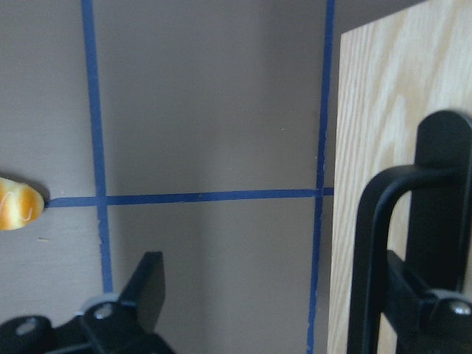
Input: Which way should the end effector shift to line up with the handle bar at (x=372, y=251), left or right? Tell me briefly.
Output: Aligning the TCP with the handle bar at (x=372, y=251) requires a shift to the right.
